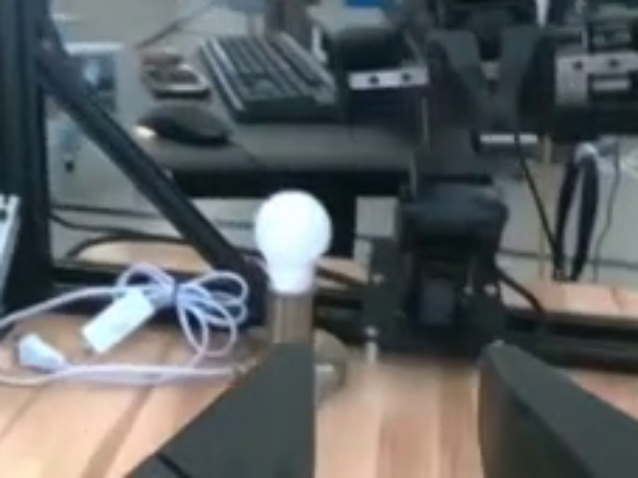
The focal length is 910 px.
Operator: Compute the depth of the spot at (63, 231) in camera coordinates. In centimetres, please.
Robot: Approximately 86.2 centimetres.
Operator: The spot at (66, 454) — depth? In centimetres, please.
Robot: Approximately 62.9 centimetres.
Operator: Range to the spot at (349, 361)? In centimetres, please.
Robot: Approximately 76.9 centimetres.
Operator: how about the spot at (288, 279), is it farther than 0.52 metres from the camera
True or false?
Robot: True.
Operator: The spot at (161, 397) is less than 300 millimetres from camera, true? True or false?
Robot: False.
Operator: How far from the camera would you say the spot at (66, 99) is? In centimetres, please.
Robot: Approximately 74.0 centimetres.
